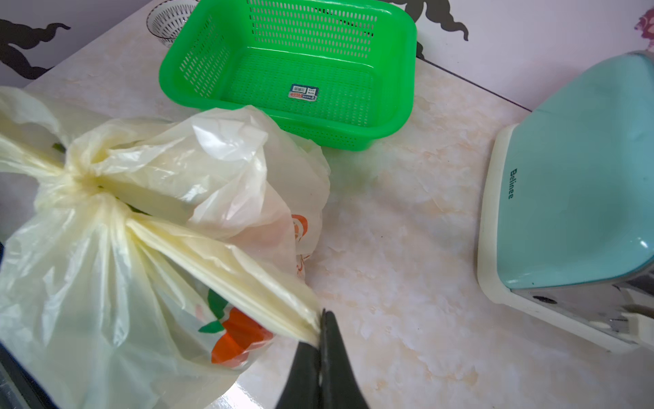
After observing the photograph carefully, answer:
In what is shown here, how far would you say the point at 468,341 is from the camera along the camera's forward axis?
302 mm

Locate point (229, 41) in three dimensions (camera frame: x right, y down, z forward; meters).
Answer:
(-0.179, -0.288, 0.454)

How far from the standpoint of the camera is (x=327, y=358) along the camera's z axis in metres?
0.066

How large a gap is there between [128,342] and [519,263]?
35.7cm

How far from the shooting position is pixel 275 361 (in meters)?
0.295

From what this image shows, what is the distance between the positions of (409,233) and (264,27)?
0.455 m

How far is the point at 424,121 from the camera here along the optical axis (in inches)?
16.98

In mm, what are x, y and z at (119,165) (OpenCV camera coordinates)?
(-95, -14, 109)

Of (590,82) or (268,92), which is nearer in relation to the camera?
(590,82)

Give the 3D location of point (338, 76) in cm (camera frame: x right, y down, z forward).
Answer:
(3.8, -22.5, 46.2)

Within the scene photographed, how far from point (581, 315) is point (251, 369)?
39.1cm

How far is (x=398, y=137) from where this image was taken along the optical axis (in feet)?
1.371

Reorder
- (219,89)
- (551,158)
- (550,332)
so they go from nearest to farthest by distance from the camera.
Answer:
(551,158)
(550,332)
(219,89)

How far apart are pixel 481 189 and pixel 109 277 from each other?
18.08 inches

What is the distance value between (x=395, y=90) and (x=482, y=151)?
7.55 inches

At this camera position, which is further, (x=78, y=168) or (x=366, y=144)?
(x=366, y=144)

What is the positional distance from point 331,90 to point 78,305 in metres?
0.443

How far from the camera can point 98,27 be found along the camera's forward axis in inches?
21.43

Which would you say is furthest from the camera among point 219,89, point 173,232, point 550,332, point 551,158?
point 219,89

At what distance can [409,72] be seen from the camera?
0.344 meters

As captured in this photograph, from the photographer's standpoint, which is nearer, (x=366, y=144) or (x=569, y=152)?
(x=569, y=152)

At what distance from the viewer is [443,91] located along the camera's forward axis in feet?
1.502

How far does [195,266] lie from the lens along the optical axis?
8.6cm
